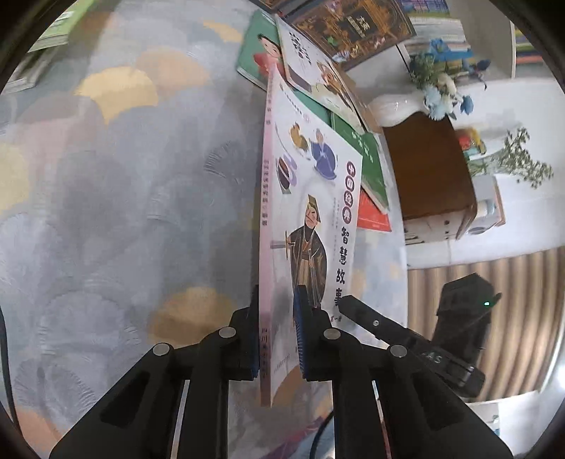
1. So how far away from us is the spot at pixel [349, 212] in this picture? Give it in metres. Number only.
0.226
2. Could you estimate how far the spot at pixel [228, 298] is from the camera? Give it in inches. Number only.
4.8
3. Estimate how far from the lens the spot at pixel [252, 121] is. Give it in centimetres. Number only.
15.5
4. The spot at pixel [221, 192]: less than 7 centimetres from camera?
no
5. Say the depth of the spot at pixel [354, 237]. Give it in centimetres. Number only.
22.9
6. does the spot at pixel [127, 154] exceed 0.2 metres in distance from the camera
no
